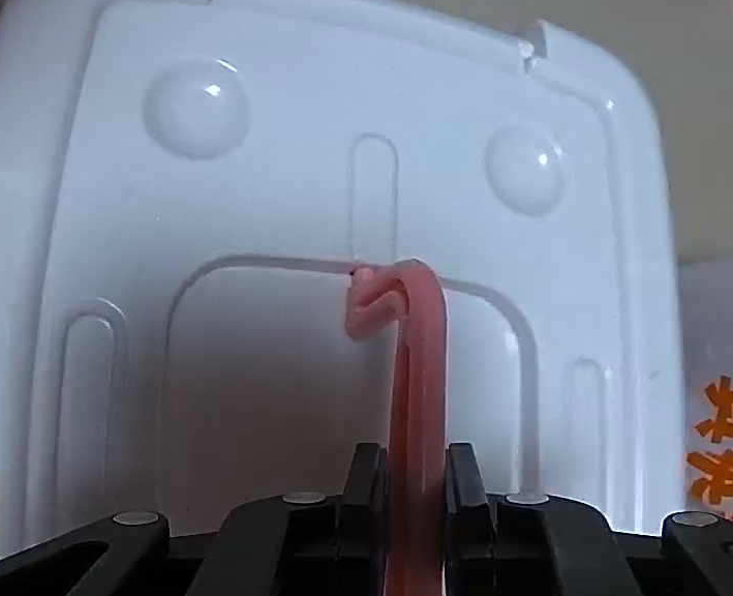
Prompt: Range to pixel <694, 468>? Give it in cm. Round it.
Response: It's 35 cm away.

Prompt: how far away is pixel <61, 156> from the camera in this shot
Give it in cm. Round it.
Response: Close to 16 cm.

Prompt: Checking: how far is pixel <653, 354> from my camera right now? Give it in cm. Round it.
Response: The camera is 20 cm from pixel <653, 354>.

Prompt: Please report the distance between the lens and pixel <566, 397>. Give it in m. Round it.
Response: Close to 0.20 m.

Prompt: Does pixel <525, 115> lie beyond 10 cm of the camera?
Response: yes

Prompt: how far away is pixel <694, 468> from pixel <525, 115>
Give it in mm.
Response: 220 mm

